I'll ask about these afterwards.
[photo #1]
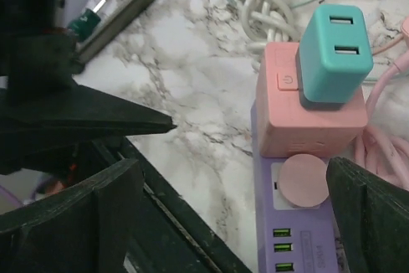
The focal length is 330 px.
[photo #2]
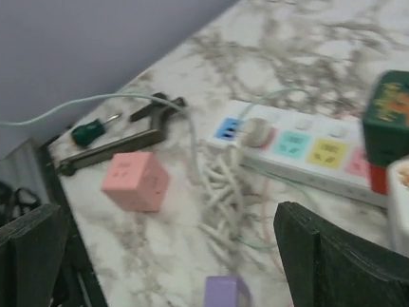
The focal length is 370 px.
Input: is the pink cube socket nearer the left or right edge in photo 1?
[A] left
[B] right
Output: [B] right
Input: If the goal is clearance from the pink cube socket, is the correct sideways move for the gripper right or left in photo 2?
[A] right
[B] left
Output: [A] right
